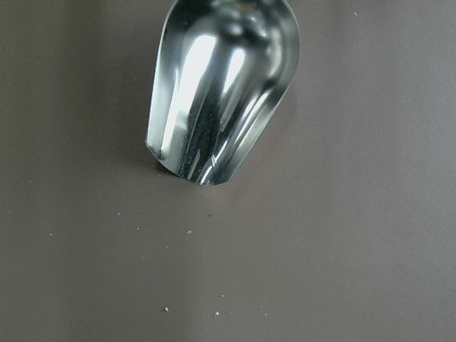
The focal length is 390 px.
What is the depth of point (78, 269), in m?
0.305
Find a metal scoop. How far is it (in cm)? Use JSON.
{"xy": [223, 85], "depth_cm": 28.7}
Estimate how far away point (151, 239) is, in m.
0.307
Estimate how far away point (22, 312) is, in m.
0.302
